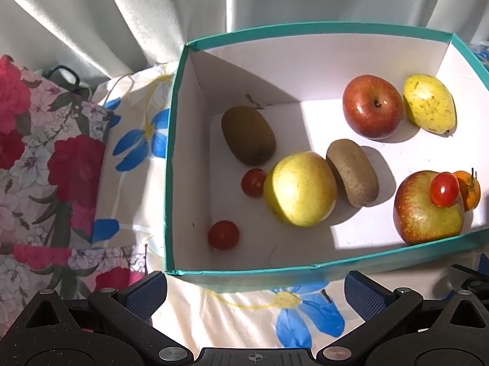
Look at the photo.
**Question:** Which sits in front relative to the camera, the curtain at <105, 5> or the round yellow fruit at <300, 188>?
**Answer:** the round yellow fruit

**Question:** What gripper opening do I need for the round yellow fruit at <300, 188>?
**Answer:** approx. 5.8 centimeters

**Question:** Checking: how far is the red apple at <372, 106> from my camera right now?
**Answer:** approx. 23.8 centimeters

